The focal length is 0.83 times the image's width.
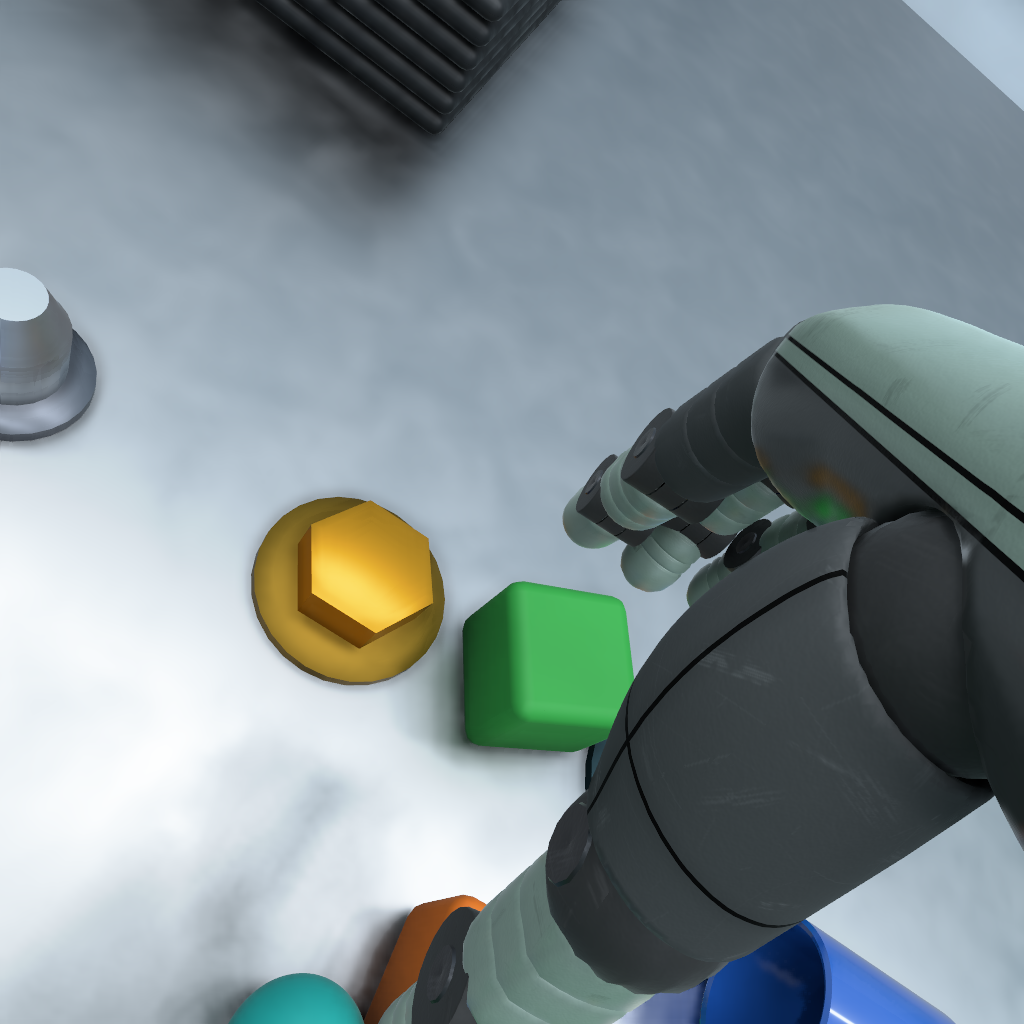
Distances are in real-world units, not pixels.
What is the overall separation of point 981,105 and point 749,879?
4.760 feet

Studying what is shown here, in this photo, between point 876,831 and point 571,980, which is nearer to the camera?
point 876,831

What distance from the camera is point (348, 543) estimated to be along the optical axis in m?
0.387

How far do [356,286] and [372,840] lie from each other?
0.308 metres

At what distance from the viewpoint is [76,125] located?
0.459 metres

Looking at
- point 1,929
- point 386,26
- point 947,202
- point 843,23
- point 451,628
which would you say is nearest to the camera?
point 1,929

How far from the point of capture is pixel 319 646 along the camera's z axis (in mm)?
385

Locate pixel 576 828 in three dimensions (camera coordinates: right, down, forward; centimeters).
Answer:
(0.9, 4.4, 11.8)

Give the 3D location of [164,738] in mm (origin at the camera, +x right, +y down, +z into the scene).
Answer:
(-141, 92, 347)

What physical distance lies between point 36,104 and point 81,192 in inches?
2.34

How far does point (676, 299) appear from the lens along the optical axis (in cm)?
65.5

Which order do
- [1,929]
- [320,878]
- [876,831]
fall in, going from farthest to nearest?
[320,878], [1,929], [876,831]

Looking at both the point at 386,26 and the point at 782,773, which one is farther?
the point at 386,26

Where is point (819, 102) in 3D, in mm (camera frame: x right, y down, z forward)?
(343, -457, 955)

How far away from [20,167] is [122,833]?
33.0 centimetres

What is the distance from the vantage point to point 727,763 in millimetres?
93

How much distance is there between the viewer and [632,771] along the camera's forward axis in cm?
10.4

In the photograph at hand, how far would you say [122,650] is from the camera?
354 mm

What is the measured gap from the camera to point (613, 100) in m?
0.741

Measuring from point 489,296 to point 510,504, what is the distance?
0.152 m

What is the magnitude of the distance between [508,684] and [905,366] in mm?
287

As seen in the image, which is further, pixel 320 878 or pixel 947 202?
pixel 947 202

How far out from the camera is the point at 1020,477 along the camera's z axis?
0.081 meters
